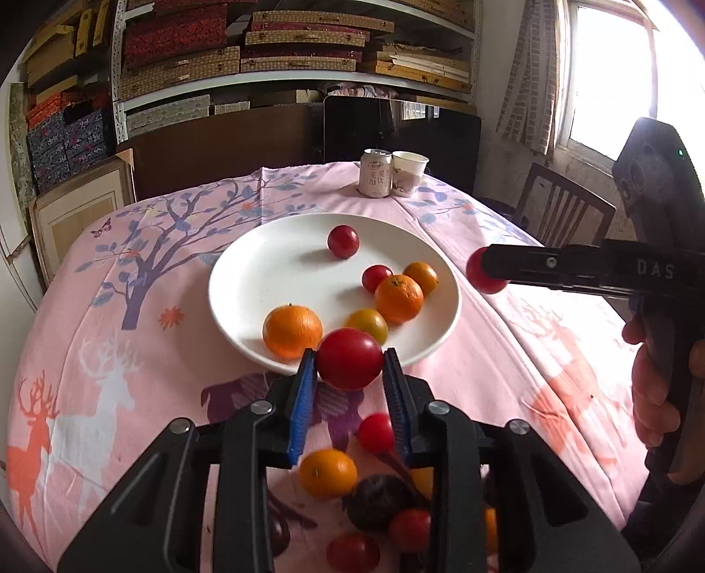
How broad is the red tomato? ~2.9 cm.
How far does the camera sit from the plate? ~28.1 cm.
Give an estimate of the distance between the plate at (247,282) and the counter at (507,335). ~29.0 cm.
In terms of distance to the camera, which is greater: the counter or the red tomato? The counter.
